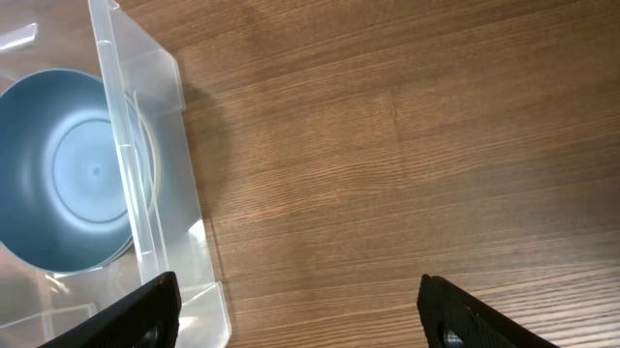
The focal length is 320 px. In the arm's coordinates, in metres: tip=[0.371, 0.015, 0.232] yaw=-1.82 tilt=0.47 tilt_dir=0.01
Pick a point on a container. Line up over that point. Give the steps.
Container: pixel (78, 35)
Where the gripper would land: (337, 211)
Error right in the image: about -0.266 m
Error up in the image: about 0.183 m
Image right, in the arm's axes = (cos(yaw), sin(yaw)) = (cos(-1.82), sin(-1.82)) = (-0.247, -0.969)
Image up, in the arm's axes = (-sin(yaw), cos(yaw)) = (0.969, -0.247)
Move = error right * image right + error up * image up = -0.266 * (-0.247, -0.969) + 0.183 * (0.969, -0.247) = (0.243, 0.213) m
Goal = tip + move = (0.371, 0.015) + (0.243, 0.213) = (0.614, 0.228) m
Length of the move = sqrt(0.243^2 + 0.213^2) = 0.323 m
Already lined up (within 0.02 m)? 0.323 >= 0.02, so no
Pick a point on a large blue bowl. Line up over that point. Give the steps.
Large blue bowl: pixel (65, 230)
Where the gripper would land: (337, 211)
Error right in the image: about -0.300 m
Error up in the image: about -0.024 m
Image right, in the arm's axes = (cos(yaw), sin(yaw)) = (cos(-1.82), sin(-1.82)) = (-0.247, -0.969)
Image up, in the arm's axes = (-sin(yaw), cos(yaw)) = (0.969, -0.247)
Move = error right * image right + error up * image up = -0.300 * (-0.247, -0.969) + (-0.024) * (0.969, -0.247) = (0.051, 0.297) m
Goal = tip + move = (0.371, 0.015) + (0.051, 0.297) = (0.422, 0.312) m
Length of the move = sqrt(0.051^2 + 0.297^2) = 0.301 m
Already lined up (within 0.02 m)? 0.301 >= 0.02, so no
